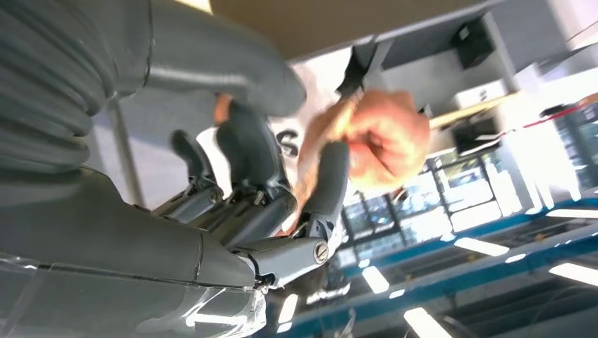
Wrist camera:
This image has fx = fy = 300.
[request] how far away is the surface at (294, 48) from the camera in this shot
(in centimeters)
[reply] The depth is 28.2 centimeters.
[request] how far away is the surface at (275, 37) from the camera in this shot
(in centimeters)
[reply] The depth is 29.0 centimeters.
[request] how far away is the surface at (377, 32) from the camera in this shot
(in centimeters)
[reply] The depth is 27.5 centimeters.
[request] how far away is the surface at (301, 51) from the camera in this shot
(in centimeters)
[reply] The depth is 27.9 centimeters.
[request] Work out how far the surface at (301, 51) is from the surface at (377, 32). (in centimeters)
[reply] I'd say 7.1 centimeters.
